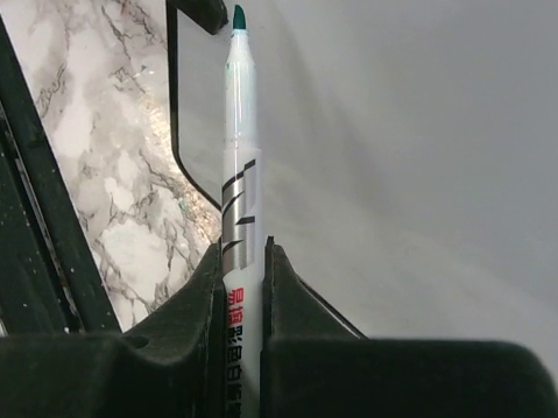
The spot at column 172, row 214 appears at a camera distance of 0.31m.
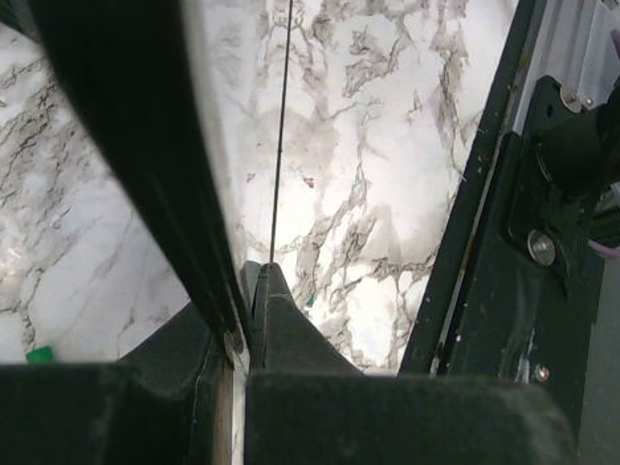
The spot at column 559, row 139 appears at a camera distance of 0.44m.
